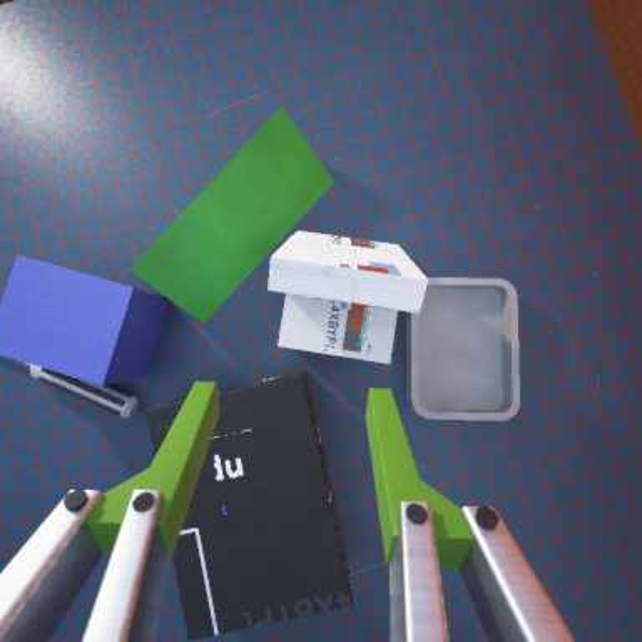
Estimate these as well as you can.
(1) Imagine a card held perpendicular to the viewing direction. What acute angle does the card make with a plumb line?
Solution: 86°
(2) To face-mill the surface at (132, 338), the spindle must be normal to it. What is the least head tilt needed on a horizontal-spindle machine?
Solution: 0°
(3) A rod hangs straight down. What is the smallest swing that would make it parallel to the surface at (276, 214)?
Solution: 49°
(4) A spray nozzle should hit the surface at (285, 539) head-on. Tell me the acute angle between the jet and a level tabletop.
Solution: 90°
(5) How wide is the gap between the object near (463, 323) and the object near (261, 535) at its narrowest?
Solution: 6.5 cm
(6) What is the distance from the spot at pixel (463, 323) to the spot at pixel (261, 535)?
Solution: 18.9 cm
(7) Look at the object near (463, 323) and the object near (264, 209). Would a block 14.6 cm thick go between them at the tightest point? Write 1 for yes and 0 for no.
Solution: 0
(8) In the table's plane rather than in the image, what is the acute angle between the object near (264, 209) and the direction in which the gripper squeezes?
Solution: 50°
